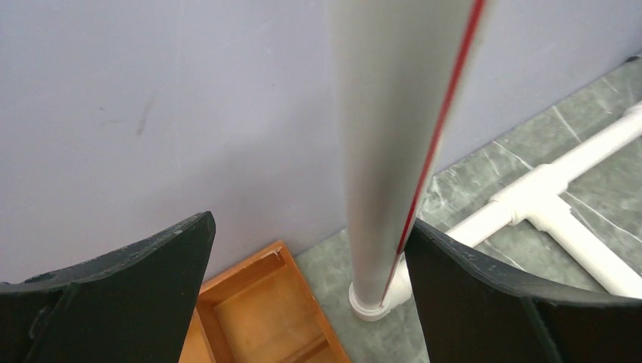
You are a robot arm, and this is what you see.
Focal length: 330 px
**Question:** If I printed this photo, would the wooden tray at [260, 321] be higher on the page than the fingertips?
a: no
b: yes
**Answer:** a

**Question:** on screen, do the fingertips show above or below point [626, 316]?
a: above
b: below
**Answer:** a

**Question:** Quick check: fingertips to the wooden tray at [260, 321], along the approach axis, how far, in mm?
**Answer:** 8 mm.

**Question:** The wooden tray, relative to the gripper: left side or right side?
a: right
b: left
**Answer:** b

